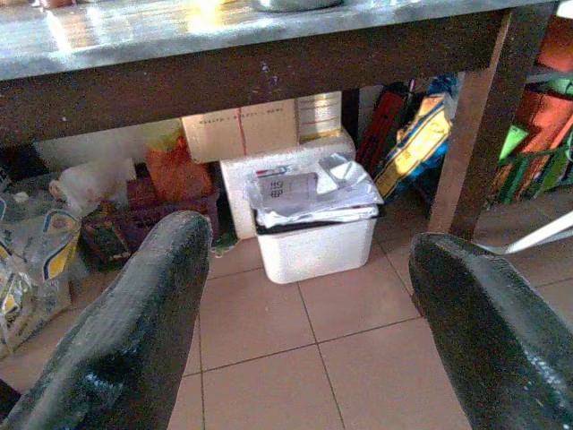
Depth-wise, which is further back, the spot at <383, 263> or the spot at <6, 115>? -> spot at <383, 263>
how far is the spot at <407, 110> from the spot at <416, 155> in real life
[centimetres] Number only. -> 36.9
Give the depth of the spot at <276, 327> relative to the camera. [centimetres] Number only. -> 91.7
What's the straight distance from the spot at <276, 327> over to the spot at <6, 115>, in centimetres? Number only. -> 71.2
Estimate the distance between the camera and the spot at <51, 112>. [centimetres] Number only. -> 40.8
From this vantage point, how far off is the spot at <407, 110>, in centimetres? Number only. -> 122.8
If I drew a straight line from the spot at <383, 263> to the spot at <51, 112>, how long would it be, in centimetres? Number only. -> 88.0
which one closer to camera, the spot at <496, 13> or the spot at <416, 155>? -> spot at <496, 13>
